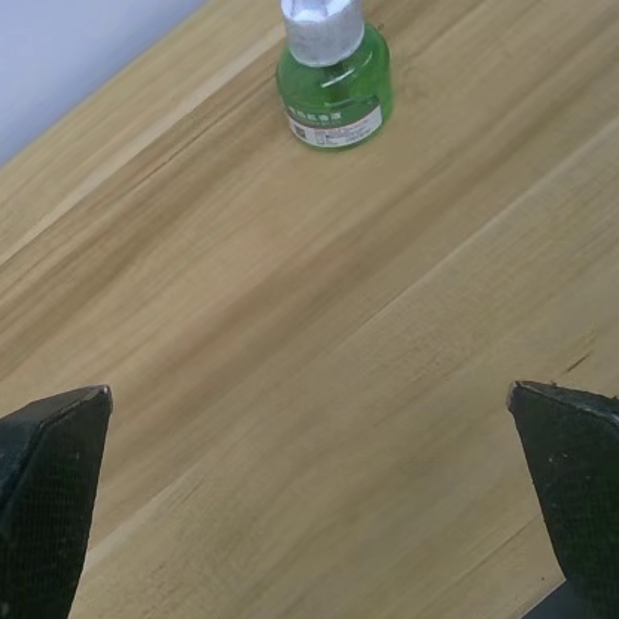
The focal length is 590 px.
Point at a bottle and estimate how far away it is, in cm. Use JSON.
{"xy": [332, 73], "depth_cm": 21.6}
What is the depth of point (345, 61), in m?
0.214
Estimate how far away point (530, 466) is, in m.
0.094
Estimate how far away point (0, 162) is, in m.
0.305
